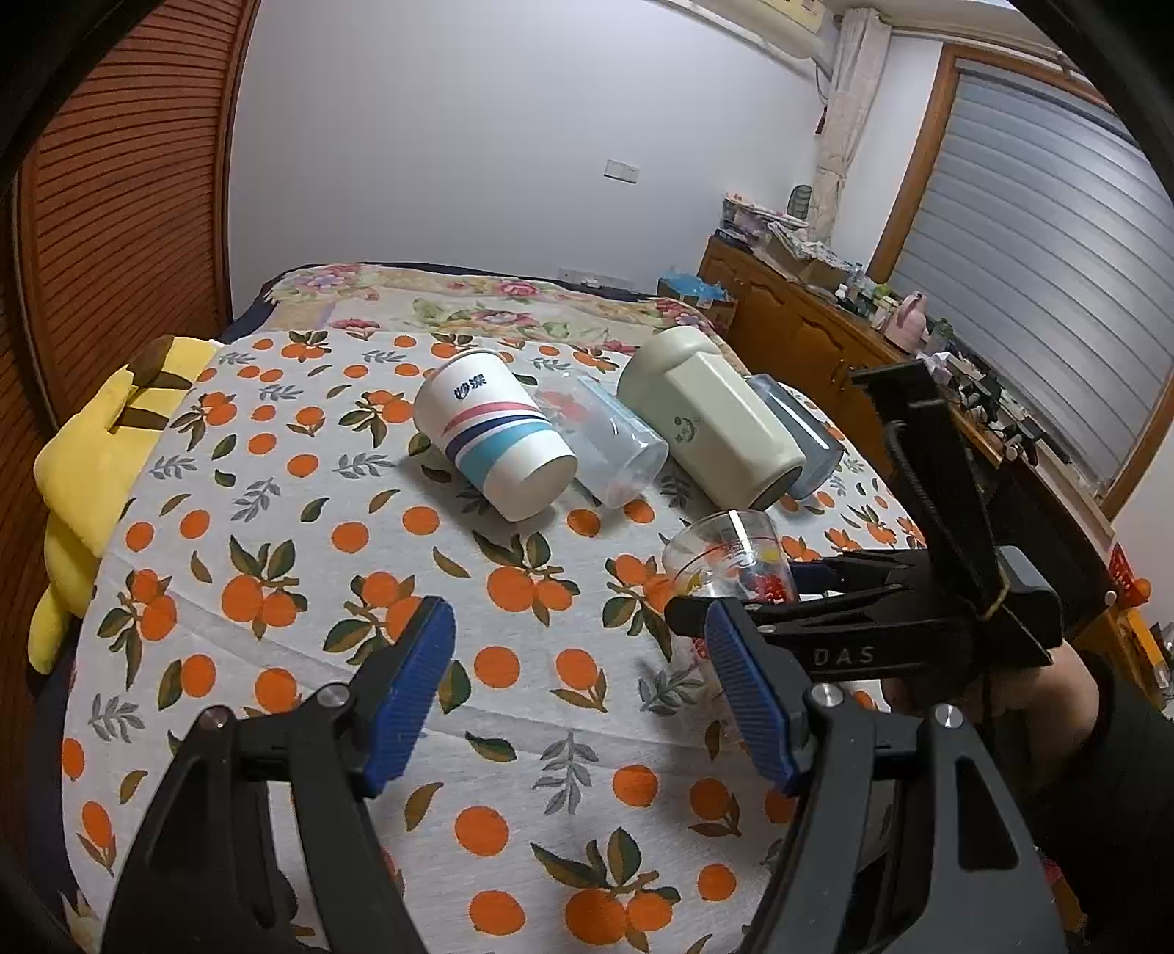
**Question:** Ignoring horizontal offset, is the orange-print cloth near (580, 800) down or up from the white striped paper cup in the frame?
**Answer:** Down

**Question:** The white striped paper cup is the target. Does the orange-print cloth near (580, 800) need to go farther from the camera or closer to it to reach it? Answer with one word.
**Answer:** Farther

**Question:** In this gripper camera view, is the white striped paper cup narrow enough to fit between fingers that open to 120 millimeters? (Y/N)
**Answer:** Y

